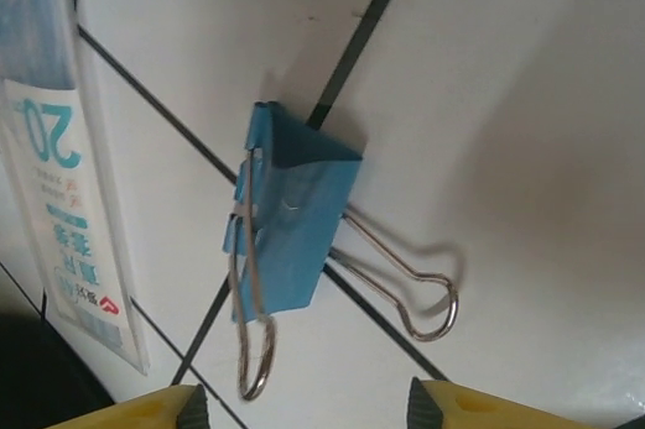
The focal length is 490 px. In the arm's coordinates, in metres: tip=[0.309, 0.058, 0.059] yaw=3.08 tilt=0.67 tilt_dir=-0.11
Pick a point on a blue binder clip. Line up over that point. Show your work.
Blue binder clip: at (298, 173)
Where the gripper would land: (416, 301)
Gap right in the image: about -0.022 m
Gap up in the image: about 0.035 m
Image right, in the arm's axes = (cos(yaw), sin(yaw)) = (cos(3.08), sin(3.08)) = (-0.998, 0.062)
Image up, in the arm's axes = (-sin(yaw), cos(yaw)) = (-0.062, -0.998)
Move = gap right * image right + gap up * image up = -0.022 * (-0.998, 0.062) + 0.035 * (-0.062, -0.998) = (0.020, -0.036) m
Goal = tip + move = (0.309, 0.058) + (0.020, -0.036) = (0.329, 0.022) m
Distance to move = sqrt(0.020^2 + (-0.036)^2) = 0.041 m
Lined up to begin with (within 0.02 m)? 0.041 >= 0.02, so no
